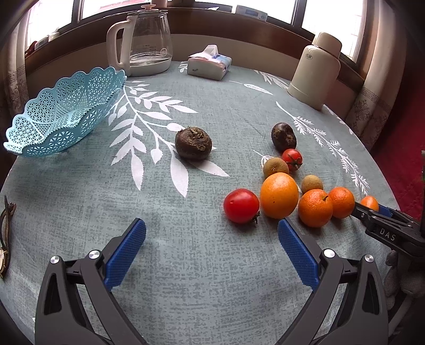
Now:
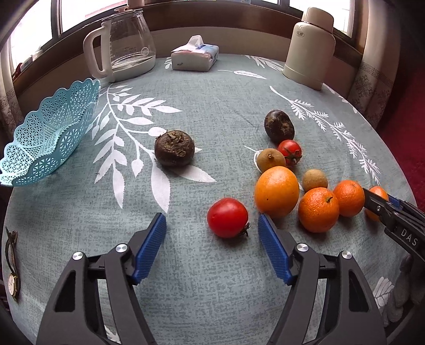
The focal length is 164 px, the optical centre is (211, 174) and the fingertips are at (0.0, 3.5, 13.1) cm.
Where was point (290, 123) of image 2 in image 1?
[293, 135]
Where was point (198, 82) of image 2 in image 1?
[212, 90]
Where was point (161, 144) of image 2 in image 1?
[184, 137]
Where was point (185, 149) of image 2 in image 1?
[205, 144]
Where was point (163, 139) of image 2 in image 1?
[185, 133]
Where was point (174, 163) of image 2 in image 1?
[194, 156]
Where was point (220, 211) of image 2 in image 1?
[236, 198]
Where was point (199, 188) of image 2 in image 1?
[214, 180]
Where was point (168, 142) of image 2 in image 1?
[190, 136]
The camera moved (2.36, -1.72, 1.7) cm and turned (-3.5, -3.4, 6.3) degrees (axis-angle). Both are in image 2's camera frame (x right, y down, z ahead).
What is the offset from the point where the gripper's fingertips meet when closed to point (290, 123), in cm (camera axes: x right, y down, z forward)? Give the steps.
In image 1: (293, 135)
Lens distortion: too large to triangulate
Estimated depth ≈ 17.9 cm
Right of the camera ≈ 9.9 cm
Down from the camera ≈ -6.3 cm
Offset = (right, down, depth) − fingertips = (9.9, -6.3, 17.9) − (0.0, 3.5, 13.1) = (9.9, -9.8, 4.8) cm
If I closed now, would that point be between the fingertips? no
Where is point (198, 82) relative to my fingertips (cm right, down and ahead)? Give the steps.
In image 1: (212, 90)
Lens distortion: noticeable, but triangulation still works here
With the camera's turn undone = (212, 90) rotated by (3.5, 3.4, -6.3) degrees = (212, 77)
Parallax in x = 212 − 198 = 14 px
Pixels from centre = 212 − 211 = 1 px
Depth = (focal length × move right − pixels from centre × move ahead) / parallax = (164 × 2.36 − 1 × 1.7) / 14 = (387.04 − 1.7) / 14 = 385.34 / 14 = 27.5 cm
Right of the camera ≈ -2.3 cm
Down from the camera ≈ -17.3 cm
Offset = (right, down, depth) − fingertips = (-2.3, -17.3, 27.5) − (0.0, 3.5, 13.1) = (-2.3, -20.8, 14.4) cm
If I closed now, would that point be between the fingertips? no
